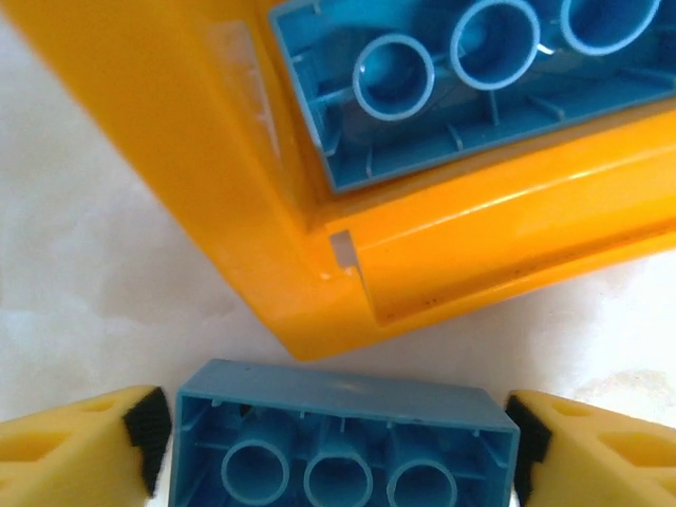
How much farther away does the pale tabletop at <74, 318> sit than point <500, 423>, in millimetres? Roughly is fine. Reply in plain English.
=> The gap is 25 millimetres.
Report the depth value at point <147, 399>. In millimetres, please. Roughly is fine. Reply in plain English.
=> It's about 85 millimetres away.
I'd like to know the distance between the pale tabletop at <74, 318> and the blue lego at <338, 394>. In millimetres, please. Roughly is fine. Reply in plain English.
=> Roughly 68 millimetres.
What is the depth value of the blue lego at <338, 394>, in millimetres? Roughly is fine. Reply in plain English.
=> Its depth is about 86 millimetres.
How far from point <147, 399> is point <19, 306>, in millimetres? Roughly is fine. Reply in plain English.
=> Looks like 47 millimetres.
